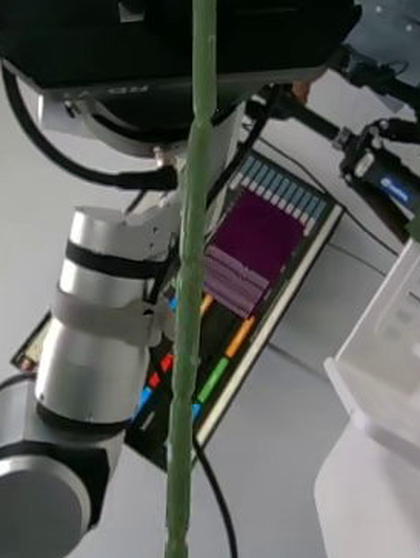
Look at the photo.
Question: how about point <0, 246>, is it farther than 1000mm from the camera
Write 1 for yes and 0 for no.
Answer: 1

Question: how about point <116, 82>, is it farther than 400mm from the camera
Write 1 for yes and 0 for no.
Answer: 0

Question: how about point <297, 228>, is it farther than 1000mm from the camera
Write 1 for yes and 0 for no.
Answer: 1

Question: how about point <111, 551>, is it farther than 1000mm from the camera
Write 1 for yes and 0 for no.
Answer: 1

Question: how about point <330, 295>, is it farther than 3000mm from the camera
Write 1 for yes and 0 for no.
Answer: 0

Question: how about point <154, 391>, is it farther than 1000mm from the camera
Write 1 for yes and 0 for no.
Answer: 1

